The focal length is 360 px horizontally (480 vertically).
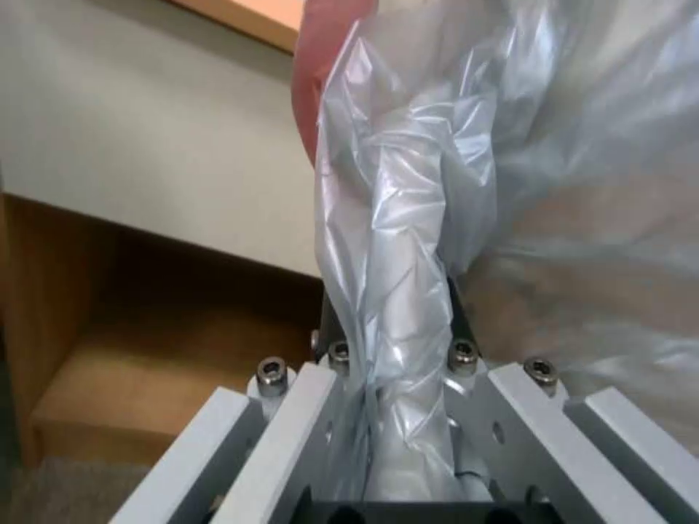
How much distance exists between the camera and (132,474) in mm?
429

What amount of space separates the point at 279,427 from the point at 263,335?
1.716 feet

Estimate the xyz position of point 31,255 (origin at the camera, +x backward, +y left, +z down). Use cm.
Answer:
(-33.3, 30.1, -0.6)

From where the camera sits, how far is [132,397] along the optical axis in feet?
1.43

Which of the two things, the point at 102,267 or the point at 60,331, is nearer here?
the point at 60,331

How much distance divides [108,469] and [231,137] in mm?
354

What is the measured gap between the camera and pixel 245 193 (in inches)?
11.86

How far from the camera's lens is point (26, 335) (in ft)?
1.16

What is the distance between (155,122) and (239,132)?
0.06 m

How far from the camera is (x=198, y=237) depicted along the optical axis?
0.31 metres

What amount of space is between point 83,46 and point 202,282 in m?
0.40

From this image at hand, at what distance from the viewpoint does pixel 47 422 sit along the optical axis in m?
0.39

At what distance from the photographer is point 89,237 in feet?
1.48

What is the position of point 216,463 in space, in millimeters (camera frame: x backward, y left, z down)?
(-72, 27, 31)

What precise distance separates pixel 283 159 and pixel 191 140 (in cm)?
7.2

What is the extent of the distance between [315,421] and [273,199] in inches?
9.73

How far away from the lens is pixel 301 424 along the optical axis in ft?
0.25

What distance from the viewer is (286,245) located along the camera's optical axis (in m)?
0.33

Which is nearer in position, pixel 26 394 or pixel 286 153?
pixel 286 153

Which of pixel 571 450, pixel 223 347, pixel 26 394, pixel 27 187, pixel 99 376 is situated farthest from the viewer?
pixel 223 347

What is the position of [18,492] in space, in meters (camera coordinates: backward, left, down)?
(-0.388, 0.363, 0.188)

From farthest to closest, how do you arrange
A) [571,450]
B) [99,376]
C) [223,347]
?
1. [223,347]
2. [99,376]
3. [571,450]

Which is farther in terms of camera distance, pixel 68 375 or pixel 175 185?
pixel 68 375
